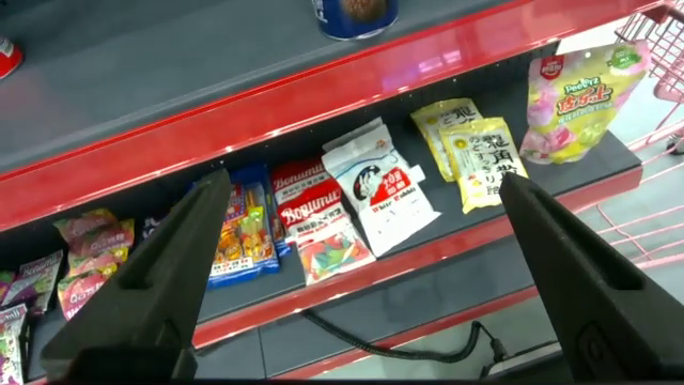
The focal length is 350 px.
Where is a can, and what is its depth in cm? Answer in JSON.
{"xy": [353, 19], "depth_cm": 25.7}
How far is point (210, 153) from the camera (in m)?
0.279
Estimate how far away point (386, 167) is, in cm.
65.3
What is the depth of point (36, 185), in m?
0.274
